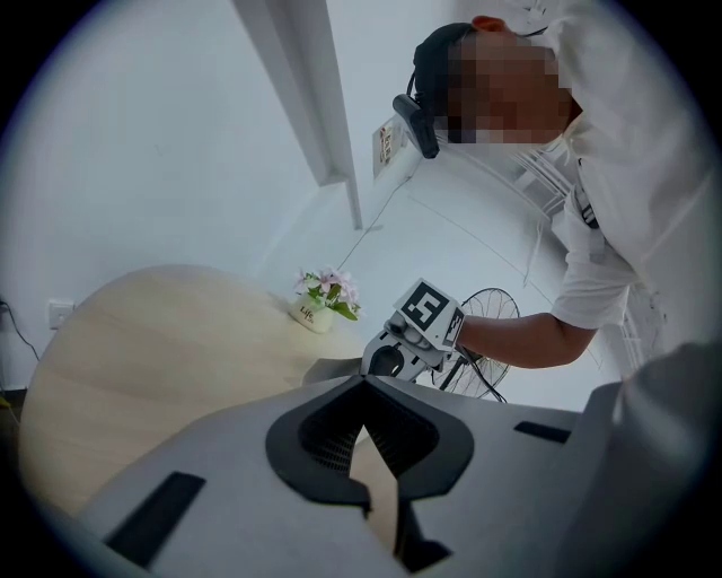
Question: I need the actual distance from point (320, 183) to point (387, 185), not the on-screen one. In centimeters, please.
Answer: It comes to 76.3 cm.

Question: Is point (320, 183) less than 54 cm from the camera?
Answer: no

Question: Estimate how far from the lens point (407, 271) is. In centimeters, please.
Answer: 161.0 cm or so.

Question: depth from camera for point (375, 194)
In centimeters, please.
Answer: That's 128.9 cm.

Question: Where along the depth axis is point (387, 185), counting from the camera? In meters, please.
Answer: Estimated at 1.401 m.

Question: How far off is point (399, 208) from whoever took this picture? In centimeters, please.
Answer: Estimated at 167.7 cm.

